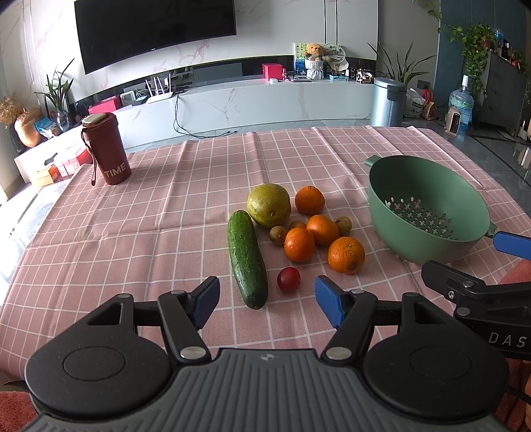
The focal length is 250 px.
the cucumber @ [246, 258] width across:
3.7 centimetres
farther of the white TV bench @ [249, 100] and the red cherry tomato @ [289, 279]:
The white TV bench
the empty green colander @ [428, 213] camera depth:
36.4 centimetres
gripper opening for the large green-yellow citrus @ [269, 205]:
5.9 centimetres
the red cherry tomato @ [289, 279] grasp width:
2.7 centimetres
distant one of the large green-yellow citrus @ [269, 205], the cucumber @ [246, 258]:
The large green-yellow citrus
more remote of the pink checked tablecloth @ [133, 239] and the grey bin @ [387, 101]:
The grey bin
